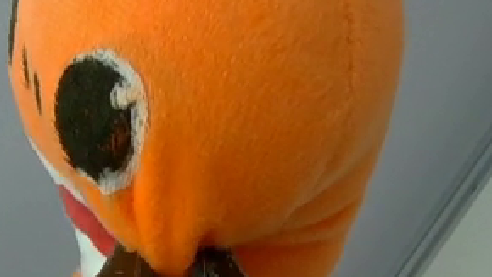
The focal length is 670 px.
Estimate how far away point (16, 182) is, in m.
0.557
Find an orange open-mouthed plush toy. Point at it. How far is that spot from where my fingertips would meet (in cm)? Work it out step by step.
Where the fingertips would meet: at (178, 232), depth ≈ 14.9 cm
Orange open-mouthed plush toy: at (207, 12), depth ≈ 10.9 cm
Forward = object depth − fingertip depth = 10.9 − 14.9 = -4.0 cm
Right of the fingertips ≈ 0.6 cm
Down from the fingertips ≈ -4.1 cm
Total distance = √(forward² + right² + down²) = √((-4.0)² + 0.6² + (-4.1)²) = 5.8 cm
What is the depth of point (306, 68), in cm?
11.3
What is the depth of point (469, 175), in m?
0.722
